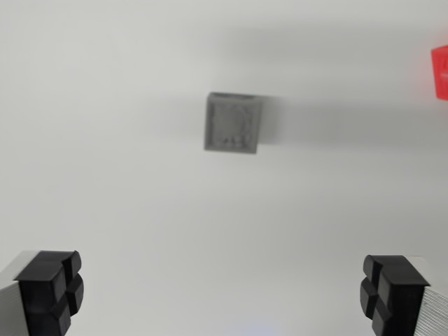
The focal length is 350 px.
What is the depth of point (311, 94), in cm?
39.2
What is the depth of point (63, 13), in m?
0.374
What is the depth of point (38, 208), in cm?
43.9
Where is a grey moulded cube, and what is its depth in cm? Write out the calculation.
Pixel: (234, 115)
Edge pixels: (205, 120), (259, 124)
Span in the image = √((259 − 205)² + (124 − 120)²) = 54 px
True span ≈ 5.3 cm
Distance from the camera = focal length × true span ÷ span in the image = 350 × 5.3 ÷ 54 = 34.4 cm
